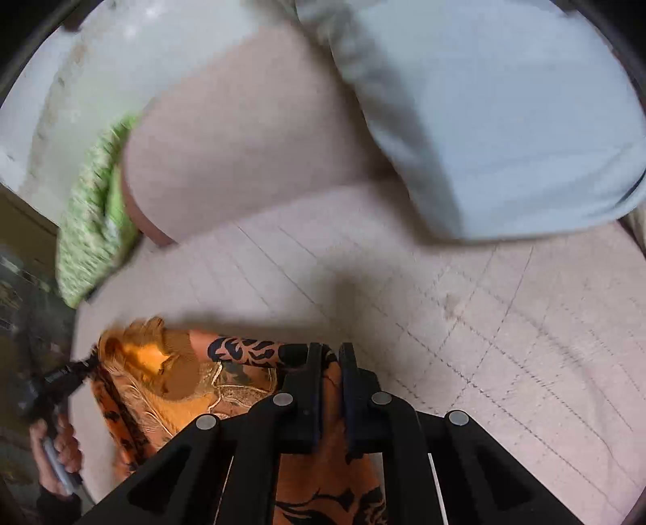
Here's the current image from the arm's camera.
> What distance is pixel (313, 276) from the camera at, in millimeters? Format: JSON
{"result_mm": 257}
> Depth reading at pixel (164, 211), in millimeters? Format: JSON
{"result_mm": 348}
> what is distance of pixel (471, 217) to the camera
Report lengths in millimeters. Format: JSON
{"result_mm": 134}
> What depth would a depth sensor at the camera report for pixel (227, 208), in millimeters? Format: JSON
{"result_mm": 339}
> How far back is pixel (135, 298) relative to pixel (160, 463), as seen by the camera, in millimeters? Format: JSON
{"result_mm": 347}
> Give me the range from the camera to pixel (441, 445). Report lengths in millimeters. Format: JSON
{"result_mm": 62}
